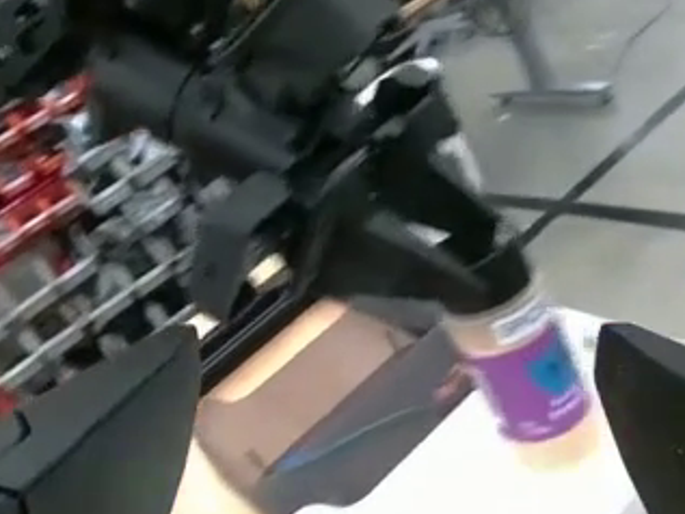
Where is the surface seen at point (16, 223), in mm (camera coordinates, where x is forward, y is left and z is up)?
(2136, 1011, 104)

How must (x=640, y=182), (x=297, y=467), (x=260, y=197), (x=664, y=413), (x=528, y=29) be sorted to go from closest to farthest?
(x=664, y=413) → (x=260, y=197) → (x=297, y=467) → (x=640, y=182) → (x=528, y=29)

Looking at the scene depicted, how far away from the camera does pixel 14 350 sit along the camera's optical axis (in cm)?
214.5

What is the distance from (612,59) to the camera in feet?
10.518

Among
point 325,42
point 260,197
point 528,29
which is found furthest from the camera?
point 528,29

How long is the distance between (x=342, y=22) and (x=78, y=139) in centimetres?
206.3

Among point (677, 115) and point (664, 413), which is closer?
point (664, 413)

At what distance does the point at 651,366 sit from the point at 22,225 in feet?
7.490

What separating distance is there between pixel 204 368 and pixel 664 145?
2152mm

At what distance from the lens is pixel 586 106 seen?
2956 mm

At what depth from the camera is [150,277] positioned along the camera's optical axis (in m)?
2.272

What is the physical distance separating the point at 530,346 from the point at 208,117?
0.169 meters

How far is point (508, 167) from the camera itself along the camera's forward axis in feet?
9.385

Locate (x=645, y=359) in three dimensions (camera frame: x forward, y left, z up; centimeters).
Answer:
(9.4, -4.0, -1.4)

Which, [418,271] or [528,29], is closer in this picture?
[418,271]

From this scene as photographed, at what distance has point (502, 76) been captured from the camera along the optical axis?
12.129ft

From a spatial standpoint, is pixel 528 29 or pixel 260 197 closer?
pixel 260 197

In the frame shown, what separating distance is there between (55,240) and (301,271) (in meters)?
2.119

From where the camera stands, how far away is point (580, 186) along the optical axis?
246.0 centimetres

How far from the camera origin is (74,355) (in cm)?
224.1

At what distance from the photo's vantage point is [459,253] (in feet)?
1.011

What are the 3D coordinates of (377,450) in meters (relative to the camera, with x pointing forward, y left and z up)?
(0.497, -0.024, -0.135)

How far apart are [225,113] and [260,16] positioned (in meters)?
0.043
